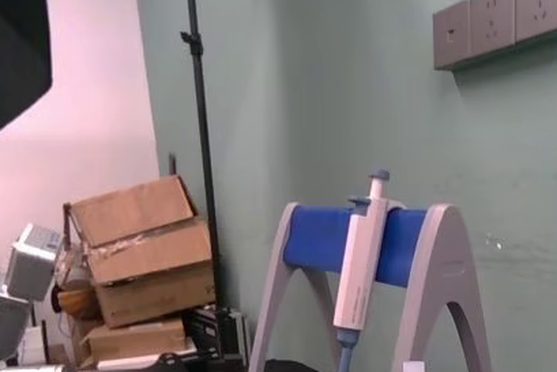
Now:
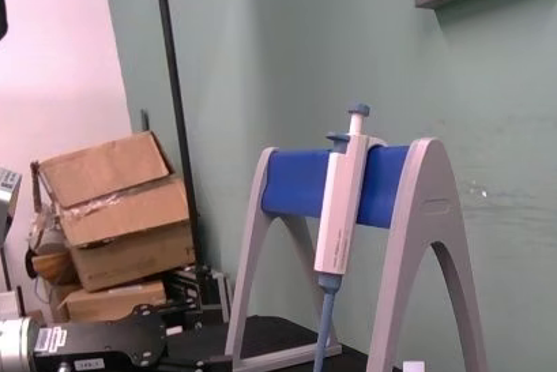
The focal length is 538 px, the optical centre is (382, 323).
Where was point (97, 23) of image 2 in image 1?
[132, 74]
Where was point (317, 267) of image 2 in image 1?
[337, 322]
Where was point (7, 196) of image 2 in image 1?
[51, 256]
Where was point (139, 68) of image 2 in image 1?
[169, 115]
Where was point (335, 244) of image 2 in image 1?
[354, 301]
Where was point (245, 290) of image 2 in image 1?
[265, 339]
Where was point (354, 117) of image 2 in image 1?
[375, 182]
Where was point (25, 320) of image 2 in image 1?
[57, 369]
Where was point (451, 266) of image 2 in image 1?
[465, 324]
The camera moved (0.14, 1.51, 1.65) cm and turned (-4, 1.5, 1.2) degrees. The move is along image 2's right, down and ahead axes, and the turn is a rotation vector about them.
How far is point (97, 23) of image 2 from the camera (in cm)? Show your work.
In image 1: (132, 74)
Lens distortion: small
With the camera's turn undone = (132, 74) rotated by (4, -1.5, -1.2) degrees = (99, 29)
Parallax in y = 29 − 23 = 6 px, too small to triangulate
Estimated depth ≈ 218.5 cm
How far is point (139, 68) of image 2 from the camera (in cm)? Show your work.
In image 1: (169, 115)
Lens distortion: small
With the camera's turn undone = (169, 115) rotated by (4, -1.5, -1.2) degrees = (141, 73)
Parallax in y = 73 − 68 = 5 px, too small to triangulate
Estimated depth ≈ 208.6 cm
